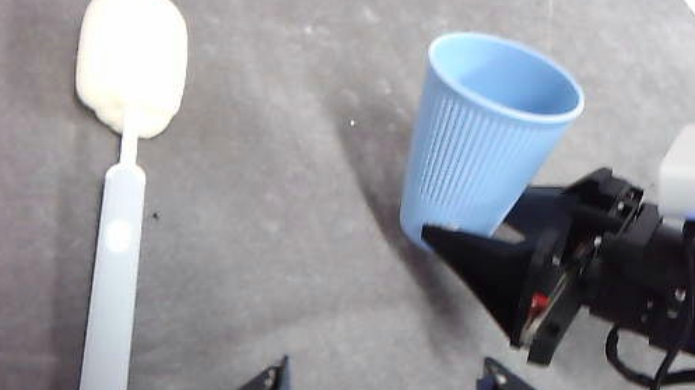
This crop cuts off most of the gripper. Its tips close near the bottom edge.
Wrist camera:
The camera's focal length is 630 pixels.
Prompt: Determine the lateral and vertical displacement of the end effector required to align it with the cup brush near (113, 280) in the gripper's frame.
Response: left: 12.4 centimeters; down: 4.2 centimeters

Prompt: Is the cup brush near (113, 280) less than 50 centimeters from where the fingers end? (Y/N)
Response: Y

